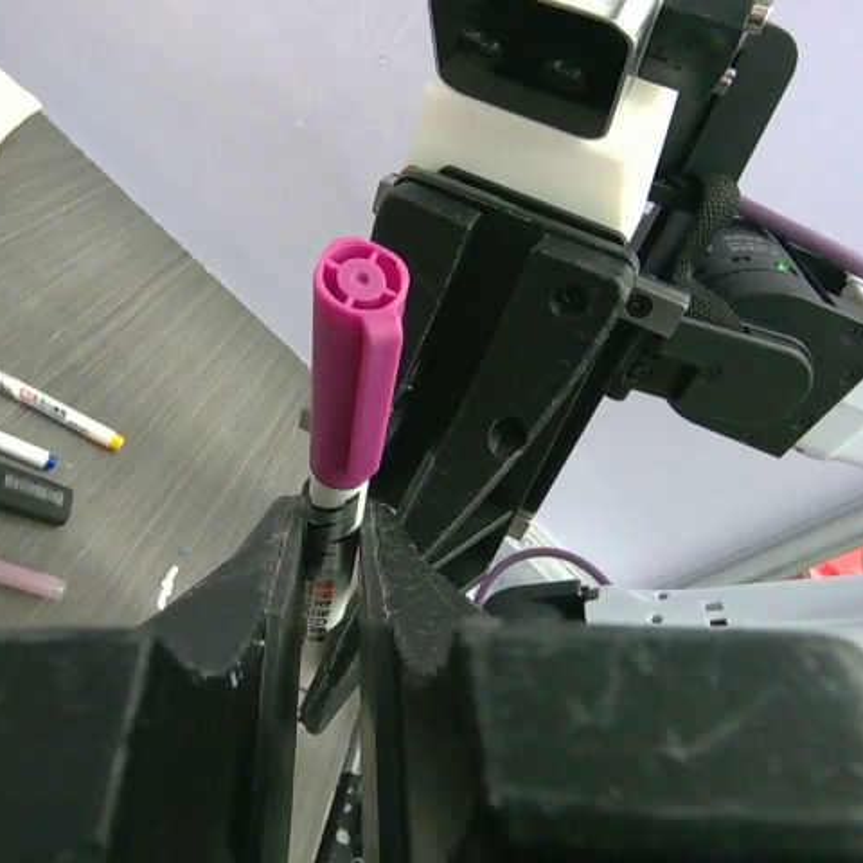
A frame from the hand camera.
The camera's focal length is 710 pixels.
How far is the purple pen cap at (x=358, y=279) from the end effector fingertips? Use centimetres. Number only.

6.8

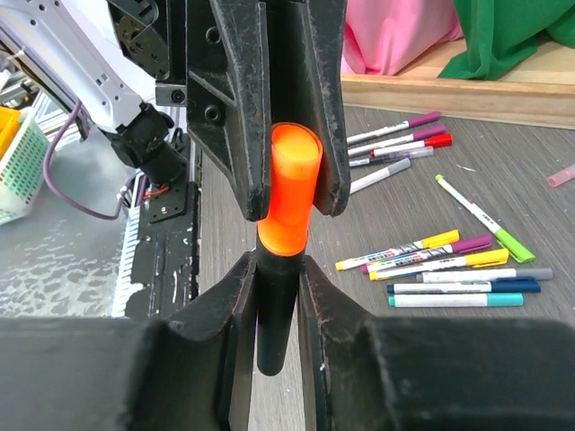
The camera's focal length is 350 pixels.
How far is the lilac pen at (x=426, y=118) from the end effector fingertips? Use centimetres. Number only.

42.9

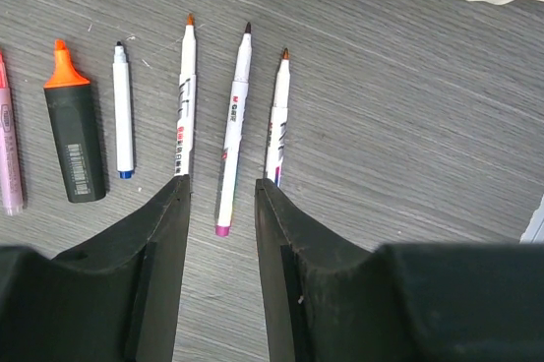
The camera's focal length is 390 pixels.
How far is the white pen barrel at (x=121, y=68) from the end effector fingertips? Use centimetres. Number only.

12.1

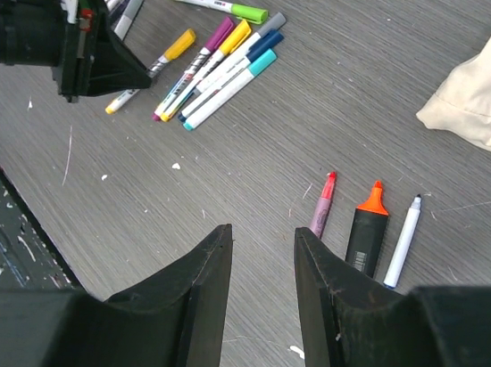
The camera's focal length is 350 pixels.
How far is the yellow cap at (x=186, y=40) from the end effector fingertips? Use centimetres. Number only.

31.9

